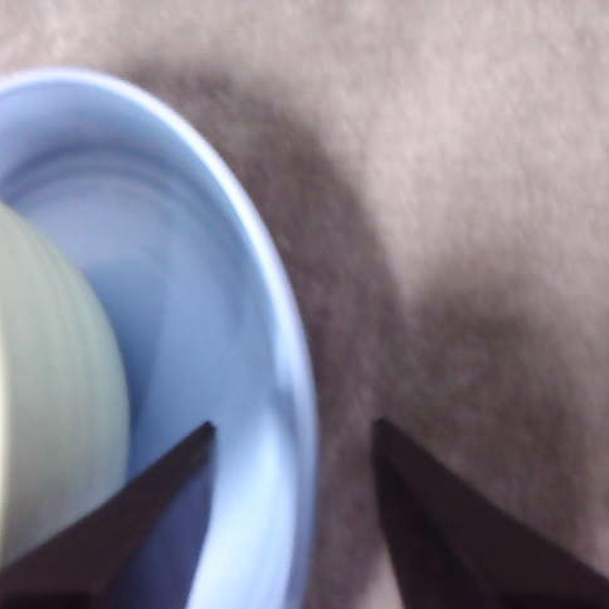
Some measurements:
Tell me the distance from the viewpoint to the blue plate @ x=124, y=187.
16.8 cm.
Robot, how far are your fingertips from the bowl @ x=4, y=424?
5.7 cm.
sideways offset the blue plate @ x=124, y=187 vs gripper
Left 5.0 cm.
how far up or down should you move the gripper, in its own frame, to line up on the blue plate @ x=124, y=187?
Up 4.3 cm.
